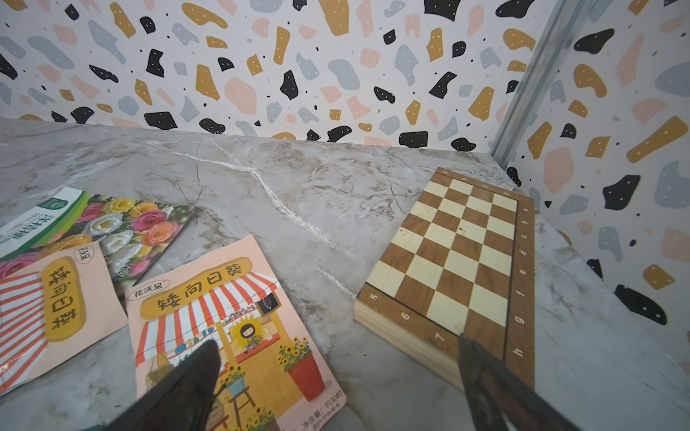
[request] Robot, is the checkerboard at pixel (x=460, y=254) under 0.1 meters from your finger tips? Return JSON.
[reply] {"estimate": false}
